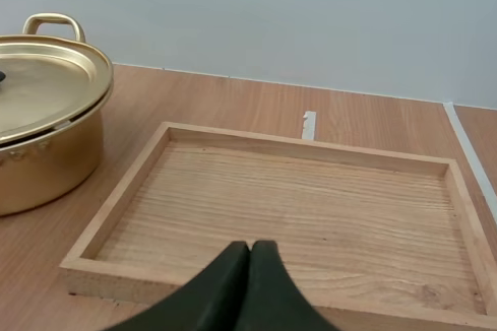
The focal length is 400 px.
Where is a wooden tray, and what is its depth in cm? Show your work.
Position in the image: (377, 230)
Endpoints: (101, 207), (493, 259)
Apparent size = sqrt((493 - 101)^2 + (259 - 207)^2) = 395 px
True size: about 26.1 cm
Distance = focal length * true size / apparent size = 400 * 26.1 / 395 = 26.4 cm
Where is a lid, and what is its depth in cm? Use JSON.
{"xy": [54, 76], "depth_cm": 29.8}
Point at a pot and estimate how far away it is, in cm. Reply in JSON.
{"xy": [38, 96], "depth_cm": 27.1}
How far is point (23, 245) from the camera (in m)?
0.259
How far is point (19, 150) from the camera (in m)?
0.242
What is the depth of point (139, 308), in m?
0.230
